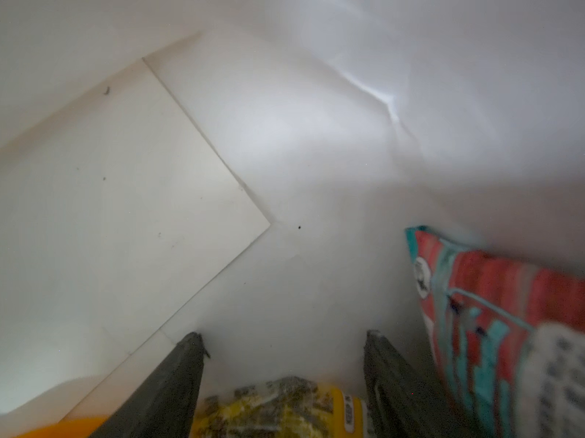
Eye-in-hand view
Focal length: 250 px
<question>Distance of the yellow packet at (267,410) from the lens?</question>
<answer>9.2 centimeters</answer>
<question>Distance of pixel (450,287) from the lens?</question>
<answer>7.6 centimeters</answer>
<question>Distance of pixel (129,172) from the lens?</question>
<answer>8.4 centimeters</answer>
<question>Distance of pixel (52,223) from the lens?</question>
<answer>8.3 centimeters</answer>
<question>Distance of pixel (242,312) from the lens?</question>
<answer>9.6 centimeters</answer>
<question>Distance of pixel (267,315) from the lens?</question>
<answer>9.7 centimeters</answer>
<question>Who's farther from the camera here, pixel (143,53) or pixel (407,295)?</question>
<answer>Pixel (407,295)</answer>
